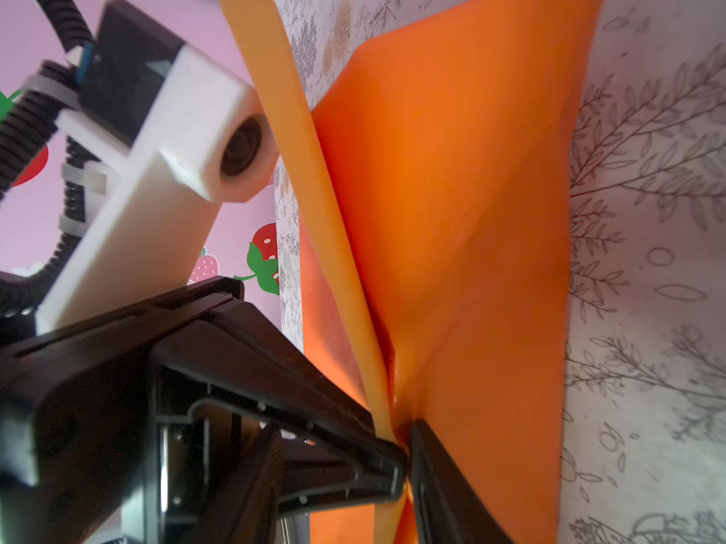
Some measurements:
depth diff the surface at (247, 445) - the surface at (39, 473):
43 millimetres
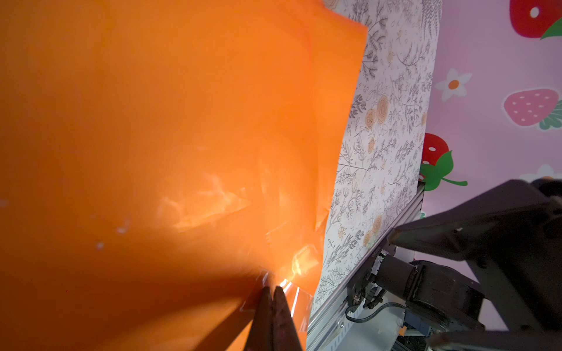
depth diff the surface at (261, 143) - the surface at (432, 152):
-452 millimetres
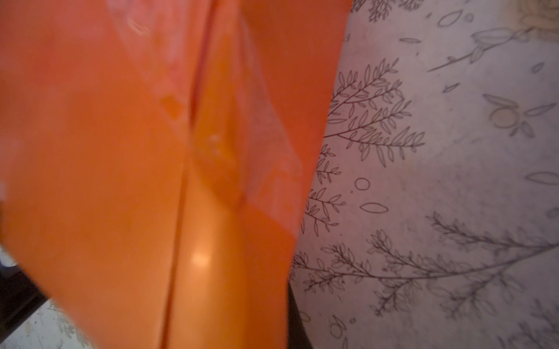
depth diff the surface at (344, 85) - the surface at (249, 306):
28 millimetres
